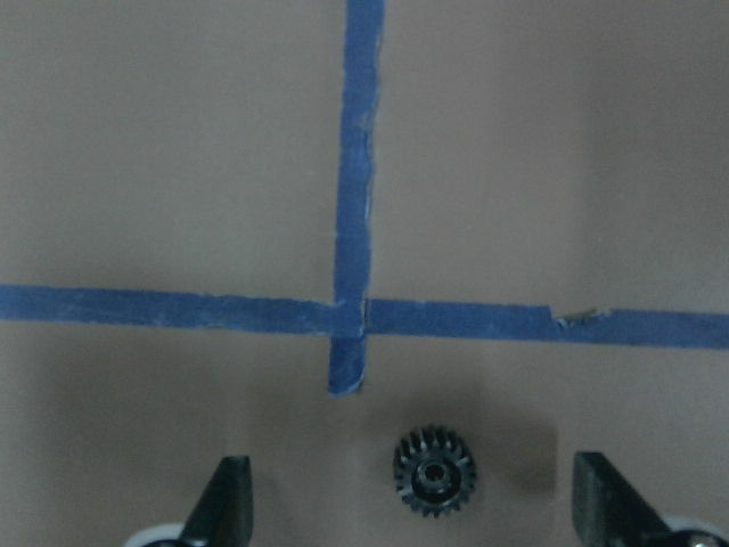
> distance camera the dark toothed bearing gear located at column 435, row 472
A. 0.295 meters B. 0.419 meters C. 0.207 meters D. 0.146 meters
D
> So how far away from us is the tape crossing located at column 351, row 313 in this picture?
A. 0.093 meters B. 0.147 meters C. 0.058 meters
B
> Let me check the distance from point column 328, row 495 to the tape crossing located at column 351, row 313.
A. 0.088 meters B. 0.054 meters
B
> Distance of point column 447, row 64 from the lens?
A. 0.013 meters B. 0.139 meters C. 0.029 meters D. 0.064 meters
B
